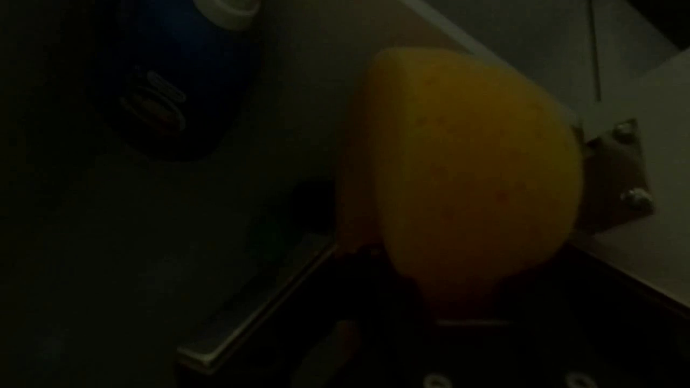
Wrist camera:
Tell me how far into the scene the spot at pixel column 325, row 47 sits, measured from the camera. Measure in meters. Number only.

0.174

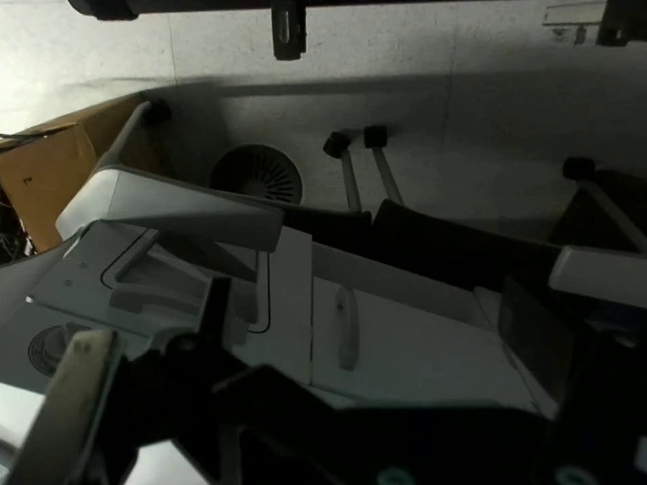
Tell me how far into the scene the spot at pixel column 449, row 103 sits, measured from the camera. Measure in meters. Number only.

1.129

